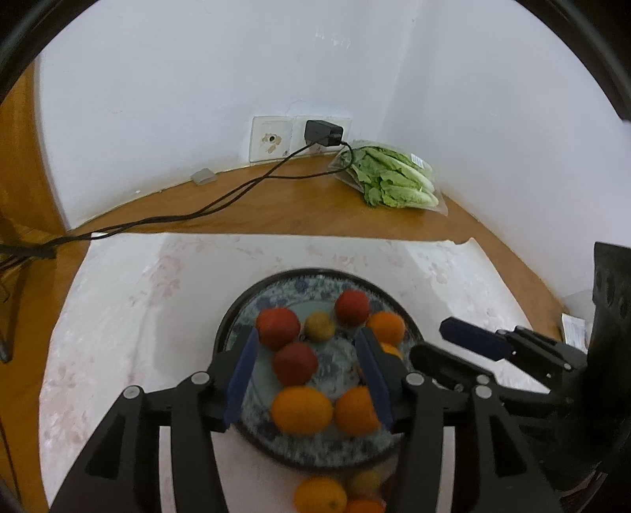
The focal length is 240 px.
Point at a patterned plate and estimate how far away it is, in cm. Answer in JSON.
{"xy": [305, 291], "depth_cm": 21.8}
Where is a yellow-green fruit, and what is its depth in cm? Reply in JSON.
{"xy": [318, 324], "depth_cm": 18.0}
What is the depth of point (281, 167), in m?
0.415
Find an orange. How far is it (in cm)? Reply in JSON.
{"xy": [355, 417], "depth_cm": 12.7}
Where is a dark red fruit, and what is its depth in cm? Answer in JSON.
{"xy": [351, 305], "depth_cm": 19.2}
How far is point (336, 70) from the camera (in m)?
0.363
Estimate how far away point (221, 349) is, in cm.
15.7
